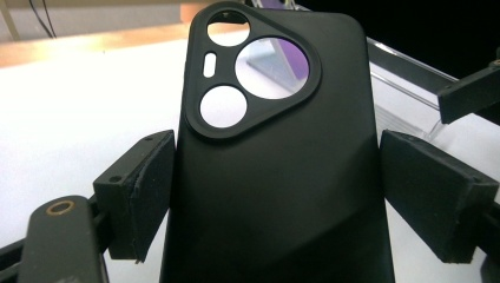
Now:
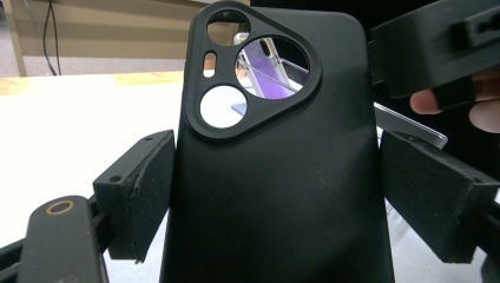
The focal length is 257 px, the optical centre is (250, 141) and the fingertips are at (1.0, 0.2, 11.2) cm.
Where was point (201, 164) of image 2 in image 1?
[269, 159]
